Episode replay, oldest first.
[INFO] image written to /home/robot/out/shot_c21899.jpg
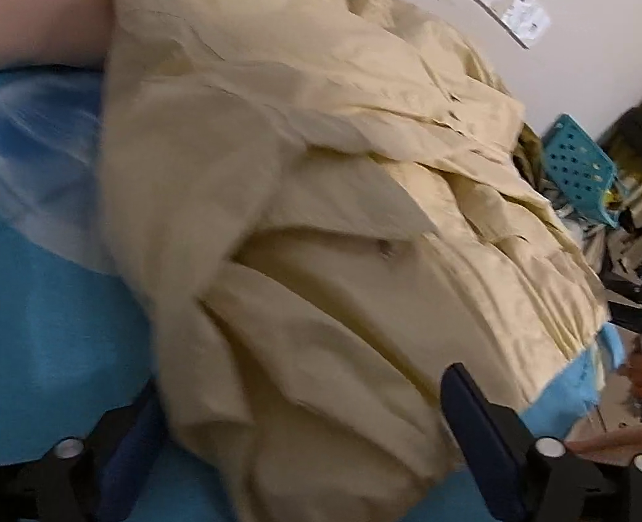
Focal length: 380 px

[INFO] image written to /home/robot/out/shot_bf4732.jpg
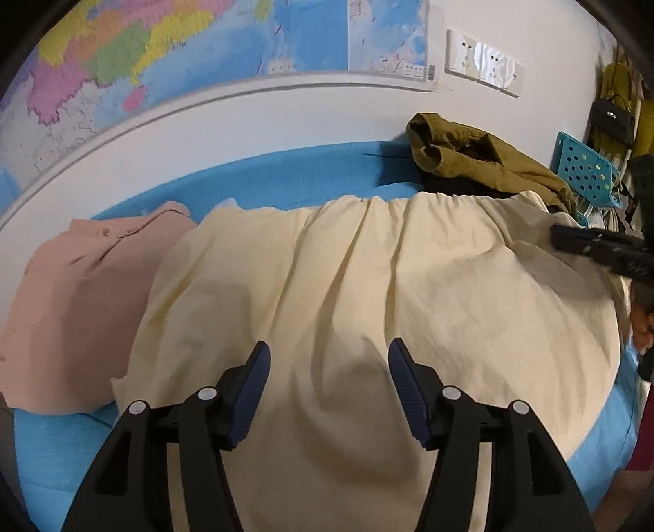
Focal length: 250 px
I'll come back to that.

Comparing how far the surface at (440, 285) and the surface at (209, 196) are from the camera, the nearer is the surface at (440, 285).
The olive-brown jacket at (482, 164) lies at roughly 26 cm from the camera.
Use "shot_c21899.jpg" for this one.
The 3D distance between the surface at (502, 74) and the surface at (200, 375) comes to 81 cm.
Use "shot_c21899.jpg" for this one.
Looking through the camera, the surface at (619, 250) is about 110 cm away.
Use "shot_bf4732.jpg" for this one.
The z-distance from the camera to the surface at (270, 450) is 10 cm.
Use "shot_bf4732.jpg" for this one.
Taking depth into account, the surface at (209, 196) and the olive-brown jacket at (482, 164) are 37 cm apart.
